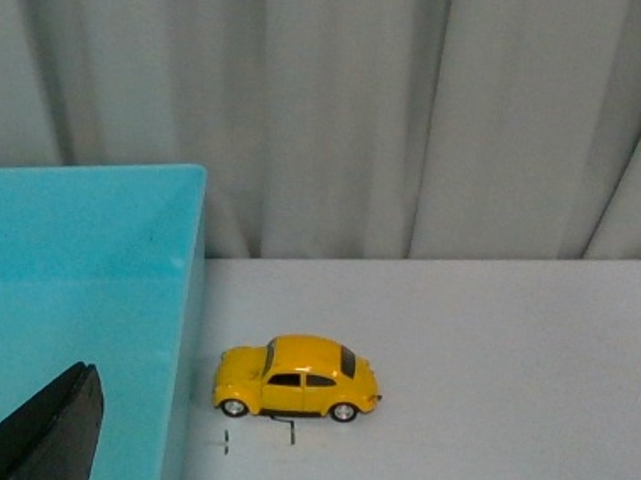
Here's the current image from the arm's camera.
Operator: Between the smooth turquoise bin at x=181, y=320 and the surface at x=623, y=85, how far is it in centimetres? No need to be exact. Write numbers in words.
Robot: Thirty-seven centimetres.
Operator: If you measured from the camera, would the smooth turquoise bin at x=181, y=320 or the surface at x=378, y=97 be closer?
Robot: The smooth turquoise bin at x=181, y=320.
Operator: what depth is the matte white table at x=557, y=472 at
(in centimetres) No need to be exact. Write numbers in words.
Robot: Forty-one centimetres.
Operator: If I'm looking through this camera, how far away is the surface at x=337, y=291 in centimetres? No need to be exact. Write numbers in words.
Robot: Fifty-five centimetres.
